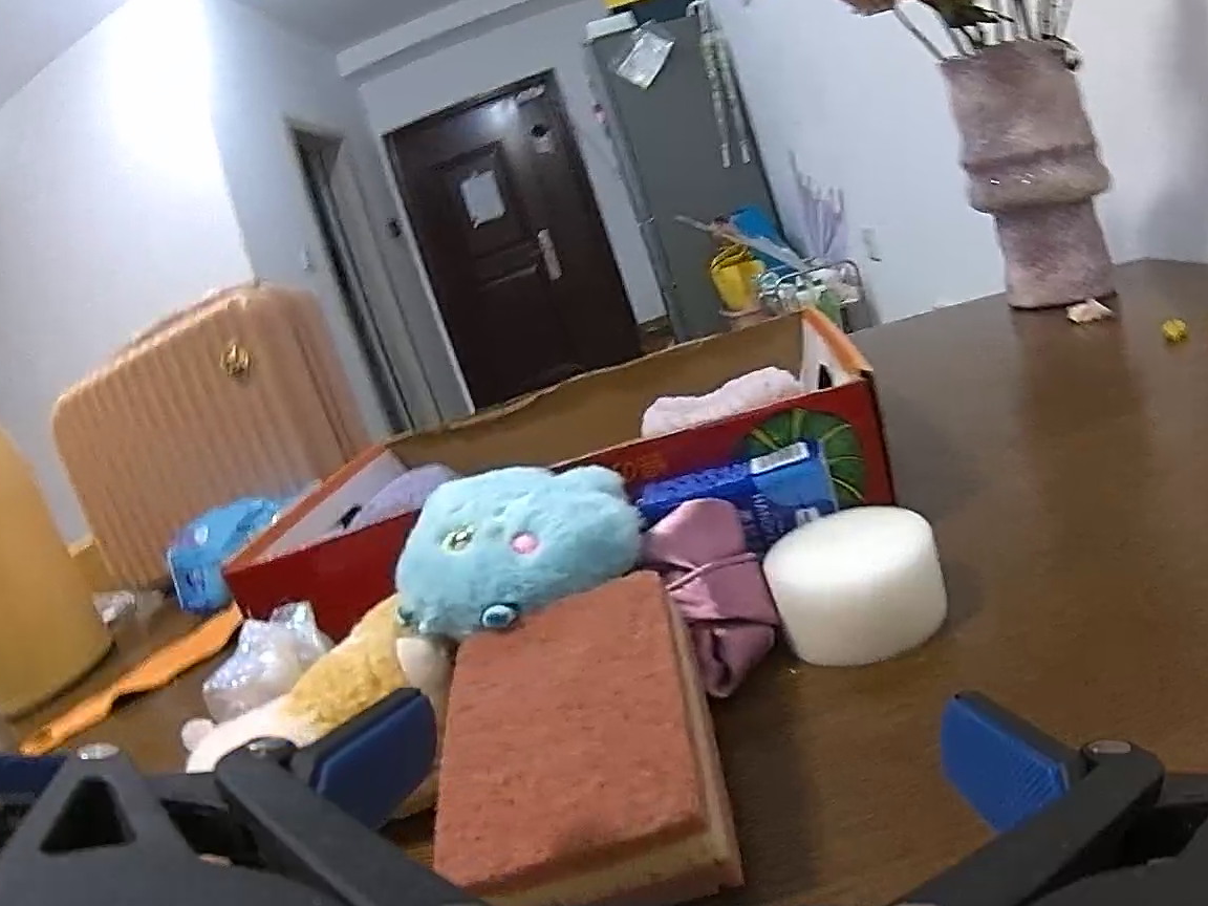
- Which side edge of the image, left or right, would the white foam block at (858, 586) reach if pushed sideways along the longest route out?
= left
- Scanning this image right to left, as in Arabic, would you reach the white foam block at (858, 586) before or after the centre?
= before
